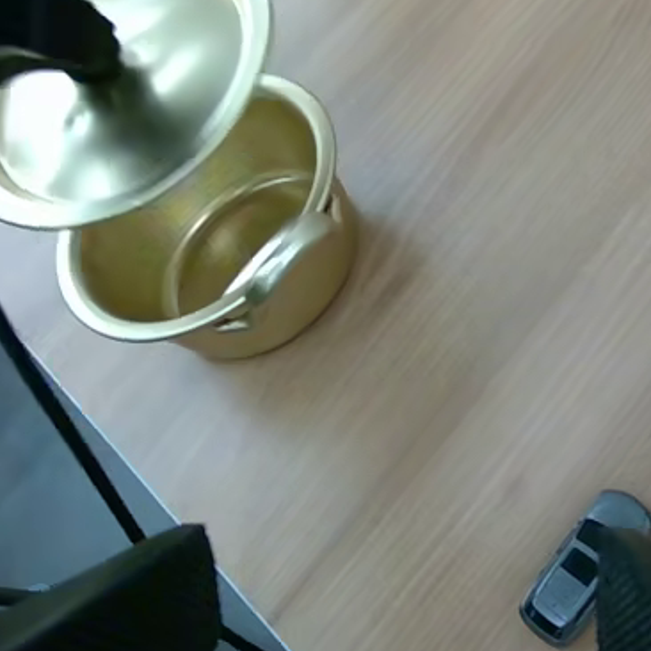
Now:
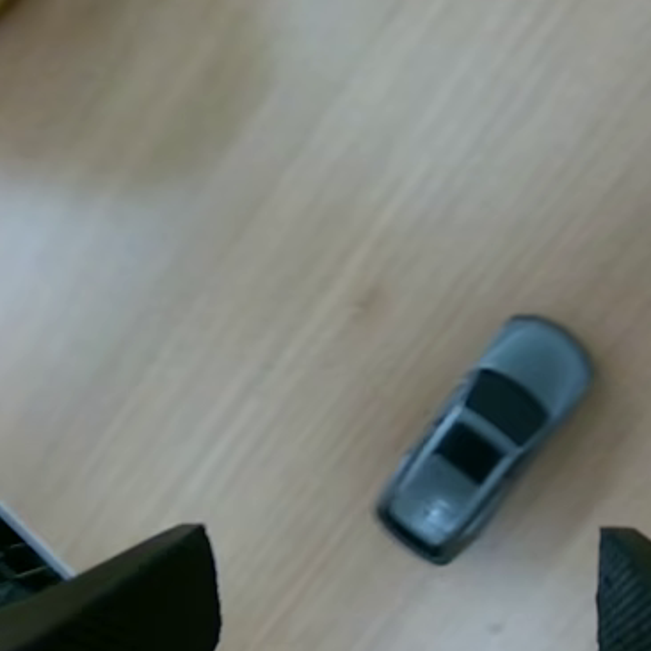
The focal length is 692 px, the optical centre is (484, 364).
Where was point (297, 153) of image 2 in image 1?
[474, 402]
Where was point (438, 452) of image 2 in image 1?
[561, 566]
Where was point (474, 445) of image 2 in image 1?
[583, 561]
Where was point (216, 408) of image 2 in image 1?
[415, 553]
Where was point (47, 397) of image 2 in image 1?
[305, 547]
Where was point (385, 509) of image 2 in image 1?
[526, 606]
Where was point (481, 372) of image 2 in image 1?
[586, 520]
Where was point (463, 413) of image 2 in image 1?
[576, 542]
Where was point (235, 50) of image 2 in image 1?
[440, 347]
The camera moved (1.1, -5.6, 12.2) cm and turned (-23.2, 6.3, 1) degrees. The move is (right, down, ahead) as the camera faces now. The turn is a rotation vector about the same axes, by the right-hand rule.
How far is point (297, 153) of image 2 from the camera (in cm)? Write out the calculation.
Match in image 1: (474, 402)
Lens distortion: small
Corrected for the turn = (474, 402) rotated by (23.2, -6.3, -1) degrees = (391, 111)
Disparity in x = 391 - 297 = 94 px
Pixels from centre = 391 - 484 = -93 px
Depth = (focal length * move right - pixels from centre * move ahead) / disparity = (692 * 1.1 - (-93) * 12.2) / 94 = (761.2 - (-1134.6)) / 94 = 1895.8 / 94 = 20.2 cm
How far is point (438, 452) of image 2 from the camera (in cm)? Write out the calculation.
Match in image 1: (561, 566)
Lens distortion: small
Corrected for the turn = (561, 566) rotated by (23.2, -6.3, -1) degrees = (483, 279)
Disparity in y = 279 - 452 = -173 px
Pixels from centre = 279 - 364 = -85 px
Depth = (focal length * move down - pixels from centre * move ahead) / disparity = (692 * (-5.6) - (-85) * 12.2) / (-173) = (-3875.2 - (-1037)) / (-173) = -2838.2 / (-173) = 16.4 cm
